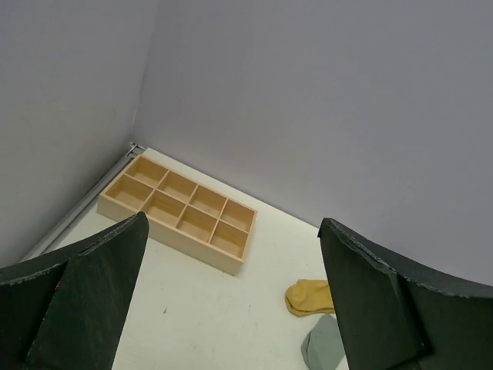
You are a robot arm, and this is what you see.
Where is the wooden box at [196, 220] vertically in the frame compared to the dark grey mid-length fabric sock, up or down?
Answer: up
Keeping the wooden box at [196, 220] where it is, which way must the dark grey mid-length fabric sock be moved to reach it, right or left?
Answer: left
